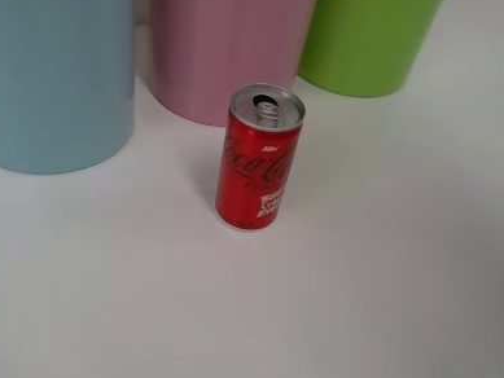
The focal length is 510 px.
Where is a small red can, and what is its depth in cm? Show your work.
Pixel: (258, 158)
Endpoints: (243, 230), (272, 85)
Size in the image = sqrt((272 - 243)**2 + (230 - 85)**2) = 148 px
True size ~ 11.1 cm
Distance from the camera = focal length * true size / size in the image = 510 * 11.1 / 148 = 38.2 cm
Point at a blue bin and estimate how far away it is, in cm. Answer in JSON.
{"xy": [30, 3], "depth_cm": 30.7}
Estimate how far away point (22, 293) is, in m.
0.344
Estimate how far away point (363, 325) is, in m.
0.356
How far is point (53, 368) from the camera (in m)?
0.310
